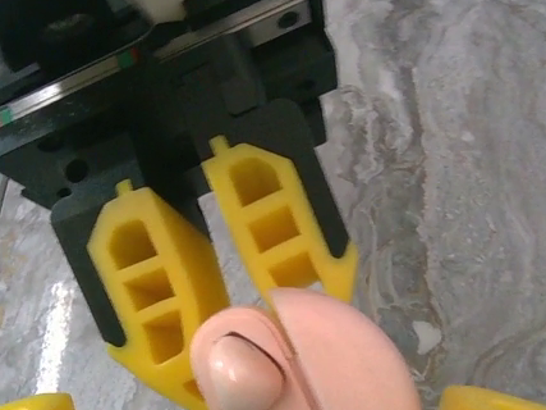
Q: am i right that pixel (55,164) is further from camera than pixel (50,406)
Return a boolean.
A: True
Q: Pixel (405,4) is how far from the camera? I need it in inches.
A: 20.1
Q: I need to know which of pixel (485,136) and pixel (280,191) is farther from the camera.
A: pixel (485,136)
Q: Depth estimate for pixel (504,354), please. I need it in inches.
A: 12.4
